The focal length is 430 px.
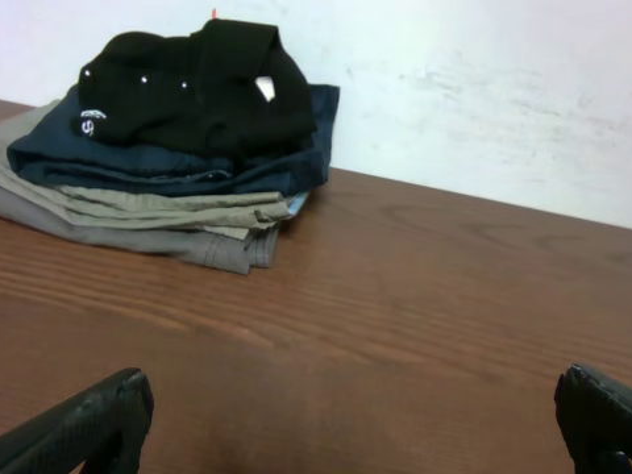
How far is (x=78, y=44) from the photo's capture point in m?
0.568

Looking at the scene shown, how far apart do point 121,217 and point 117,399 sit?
0.321m

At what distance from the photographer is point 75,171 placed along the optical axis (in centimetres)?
38.1

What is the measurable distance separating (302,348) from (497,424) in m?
0.147

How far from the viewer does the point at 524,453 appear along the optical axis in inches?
10.54

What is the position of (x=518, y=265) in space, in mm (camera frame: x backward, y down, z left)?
(-461, 32, -228)

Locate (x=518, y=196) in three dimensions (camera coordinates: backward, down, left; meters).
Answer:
(-0.590, -0.058, -0.291)

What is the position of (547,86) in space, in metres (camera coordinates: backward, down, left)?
(-0.511, -0.190, -0.291)

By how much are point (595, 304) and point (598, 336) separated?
5.4 cm

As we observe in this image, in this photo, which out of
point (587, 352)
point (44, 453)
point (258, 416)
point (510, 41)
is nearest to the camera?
point (44, 453)

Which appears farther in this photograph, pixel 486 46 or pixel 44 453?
pixel 486 46

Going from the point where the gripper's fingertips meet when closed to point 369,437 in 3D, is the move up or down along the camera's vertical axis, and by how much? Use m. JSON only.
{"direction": "down", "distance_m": 0.092}

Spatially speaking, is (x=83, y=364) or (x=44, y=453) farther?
(x=83, y=364)

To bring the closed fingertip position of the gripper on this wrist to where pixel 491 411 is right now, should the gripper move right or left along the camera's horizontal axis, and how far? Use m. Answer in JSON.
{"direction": "right", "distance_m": 0.117}

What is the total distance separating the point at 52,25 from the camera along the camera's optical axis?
0.561m

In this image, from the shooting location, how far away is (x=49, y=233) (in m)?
0.391

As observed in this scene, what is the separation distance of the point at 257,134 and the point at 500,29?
0.329 m

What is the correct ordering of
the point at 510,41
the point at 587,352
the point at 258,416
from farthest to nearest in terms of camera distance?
the point at 510,41 → the point at 587,352 → the point at 258,416

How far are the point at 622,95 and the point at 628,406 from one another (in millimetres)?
585

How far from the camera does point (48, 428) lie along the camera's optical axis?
7.0 centimetres

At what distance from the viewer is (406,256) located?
0.443 m

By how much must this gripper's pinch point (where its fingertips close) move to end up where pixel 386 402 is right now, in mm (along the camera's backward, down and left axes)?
(-195, 80, -40)

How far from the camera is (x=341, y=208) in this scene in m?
0.508

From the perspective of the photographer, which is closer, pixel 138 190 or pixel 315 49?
pixel 138 190

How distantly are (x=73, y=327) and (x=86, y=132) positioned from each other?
0.567 ft

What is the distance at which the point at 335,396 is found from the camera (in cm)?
28.8

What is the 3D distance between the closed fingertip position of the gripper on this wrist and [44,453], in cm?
5.6
